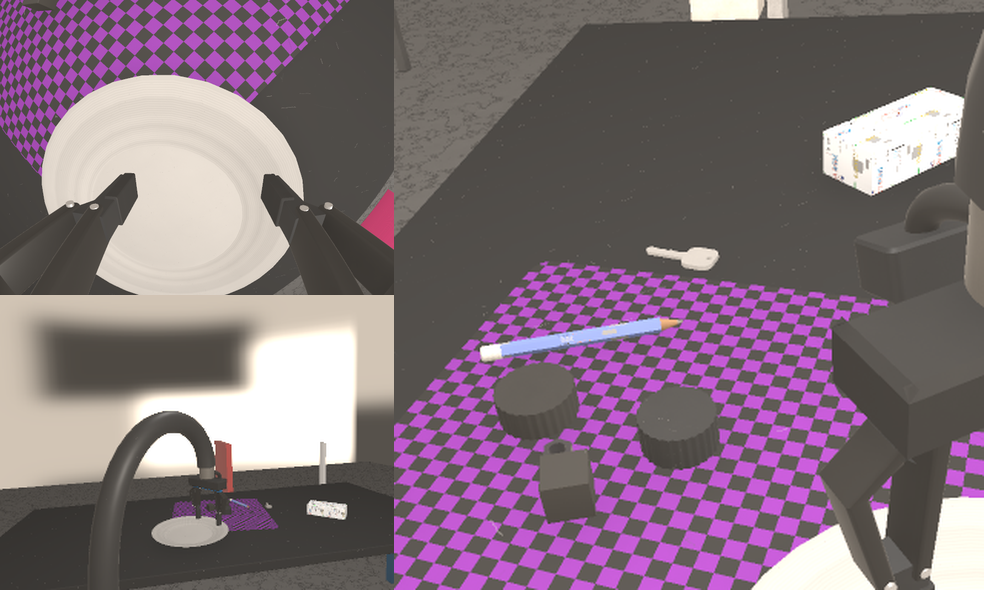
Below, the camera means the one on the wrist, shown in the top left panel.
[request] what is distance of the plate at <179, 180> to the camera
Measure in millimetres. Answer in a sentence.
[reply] The camera is separated from the plate at <179, 180> by 164 mm.
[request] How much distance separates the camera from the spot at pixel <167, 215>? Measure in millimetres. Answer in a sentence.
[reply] From the lens, the spot at pixel <167, 215> is about 175 mm away.
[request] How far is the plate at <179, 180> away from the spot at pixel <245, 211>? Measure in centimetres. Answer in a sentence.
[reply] In the real scene, the plate at <179, 180> and the spot at pixel <245, 211> are separated by 6.7 cm, point to point.
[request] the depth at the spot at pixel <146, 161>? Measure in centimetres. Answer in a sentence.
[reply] In camera coordinates, the spot at pixel <146, 161> has a depth of 15.9 cm.
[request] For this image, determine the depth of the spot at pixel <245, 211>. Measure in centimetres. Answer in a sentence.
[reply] The estimated depth of the spot at pixel <245, 211> from the camera is 17.2 cm.
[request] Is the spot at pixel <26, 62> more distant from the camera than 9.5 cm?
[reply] Yes.
